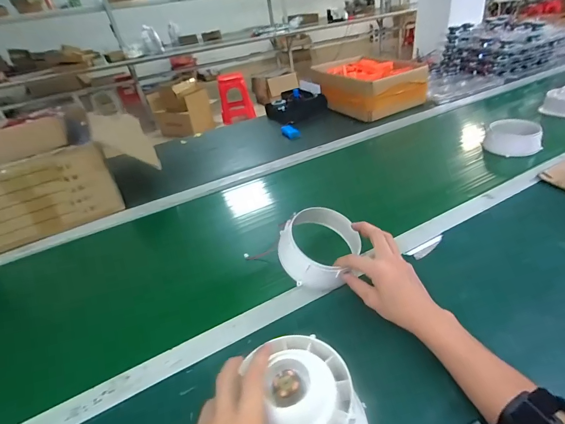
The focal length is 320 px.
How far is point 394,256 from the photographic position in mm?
418

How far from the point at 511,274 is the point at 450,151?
2.960 ft

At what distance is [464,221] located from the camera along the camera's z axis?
564 millimetres

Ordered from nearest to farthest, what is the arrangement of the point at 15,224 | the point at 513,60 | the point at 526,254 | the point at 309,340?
the point at 309,340, the point at 526,254, the point at 15,224, the point at 513,60

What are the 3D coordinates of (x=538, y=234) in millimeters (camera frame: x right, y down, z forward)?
(434, 37, 507)

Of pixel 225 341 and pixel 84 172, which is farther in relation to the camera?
pixel 84 172

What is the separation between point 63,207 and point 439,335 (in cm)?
74.8

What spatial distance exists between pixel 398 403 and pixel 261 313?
210 millimetres

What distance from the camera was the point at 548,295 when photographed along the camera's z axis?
1.385ft

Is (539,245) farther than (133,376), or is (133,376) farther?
(539,245)

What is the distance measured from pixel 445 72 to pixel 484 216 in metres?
1.002

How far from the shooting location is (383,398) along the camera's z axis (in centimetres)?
35.8

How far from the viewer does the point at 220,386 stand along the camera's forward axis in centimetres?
31.4

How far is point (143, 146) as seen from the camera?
1034 millimetres

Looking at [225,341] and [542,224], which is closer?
[225,341]

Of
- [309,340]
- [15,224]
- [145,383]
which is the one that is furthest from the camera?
[15,224]

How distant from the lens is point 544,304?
417mm

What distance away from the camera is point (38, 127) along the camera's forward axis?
78.2 centimetres

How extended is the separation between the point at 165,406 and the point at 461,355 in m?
0.343

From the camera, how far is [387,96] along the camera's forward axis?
3.322ft

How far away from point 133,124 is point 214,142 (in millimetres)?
254

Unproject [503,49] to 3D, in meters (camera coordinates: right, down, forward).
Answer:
(0.866, -0.637, 1.184)

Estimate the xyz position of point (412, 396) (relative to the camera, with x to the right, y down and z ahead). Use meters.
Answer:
(0.146, 0.206, 0.347)
